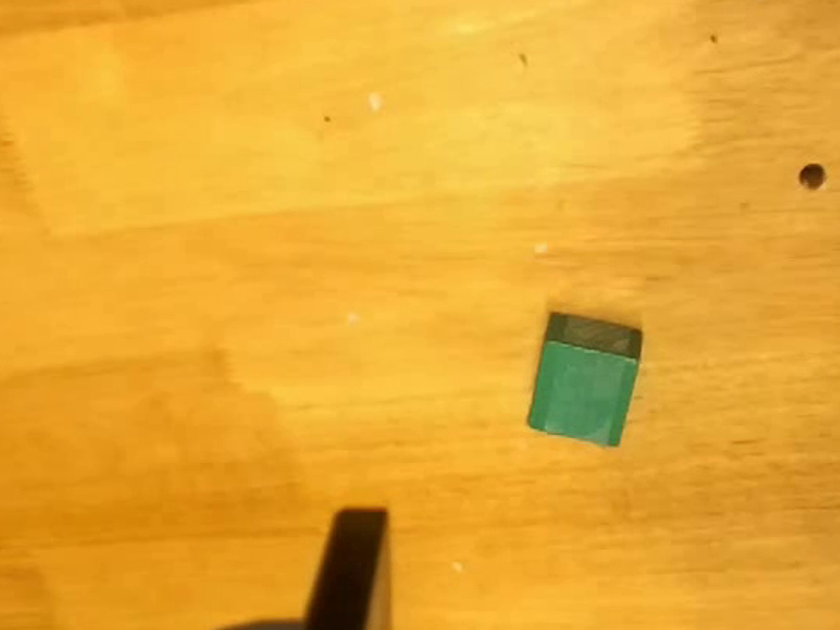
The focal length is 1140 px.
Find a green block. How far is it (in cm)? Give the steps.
Position in the image: (591, 355)
Edge pixels: (573, 437), (597, 321)
Size in the image = sqrt((597 - 573)^2 + (437 - 321)^2) = 118 px
Real size ≈ 4.6 cm
Distance from the camera = focal length * real size / size in the image = 1140 * 4.6 / 118 = 44.4 cm
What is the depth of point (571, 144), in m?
0.41
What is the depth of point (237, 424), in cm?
50.0
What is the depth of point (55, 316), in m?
0.49
